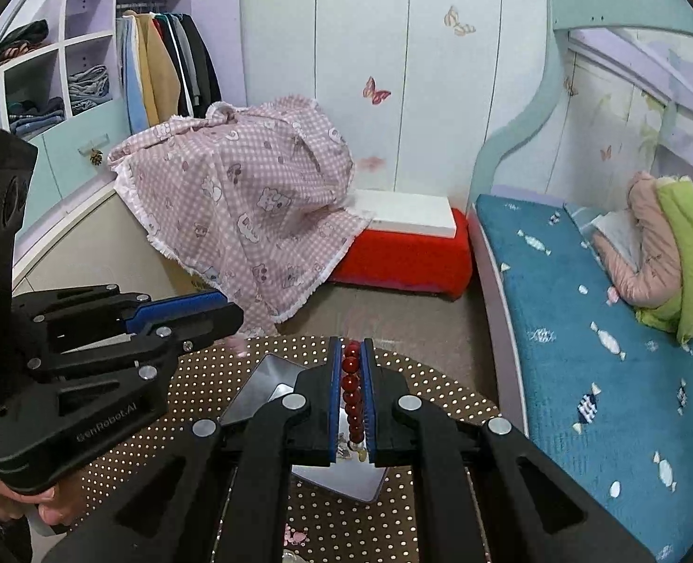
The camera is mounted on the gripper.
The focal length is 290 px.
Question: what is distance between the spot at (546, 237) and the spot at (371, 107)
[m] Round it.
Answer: ~0.96 m

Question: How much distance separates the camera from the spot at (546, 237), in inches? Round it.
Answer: ~40 in

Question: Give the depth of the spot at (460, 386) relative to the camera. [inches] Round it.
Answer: ~12 in

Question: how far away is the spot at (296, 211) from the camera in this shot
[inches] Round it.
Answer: ~39 in

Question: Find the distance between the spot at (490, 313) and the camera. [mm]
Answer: ~921 mm

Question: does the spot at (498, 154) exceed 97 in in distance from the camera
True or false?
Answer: false

